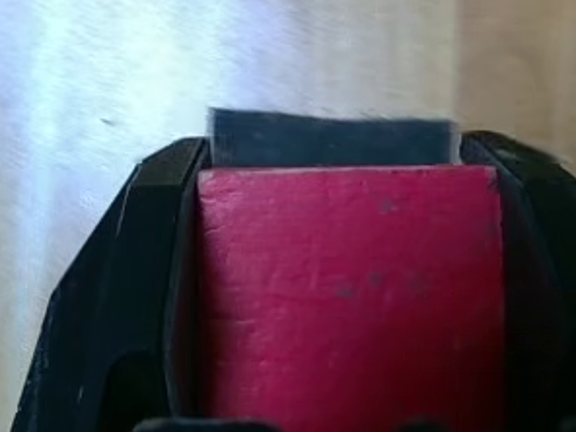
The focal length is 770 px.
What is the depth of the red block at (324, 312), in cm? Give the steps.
Real size ≈ 3.9 cm
Endpoints: (201, 315), (503, 310)
Size in the image = √((503 - 201)² + (315 - 310)²) = 302 px
Distance = focal length · real size / size in the image = 770 · 3.9 / 302 = 9.9 cm
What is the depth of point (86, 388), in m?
0.07
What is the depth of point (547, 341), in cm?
8.4
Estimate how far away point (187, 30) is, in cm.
15.9
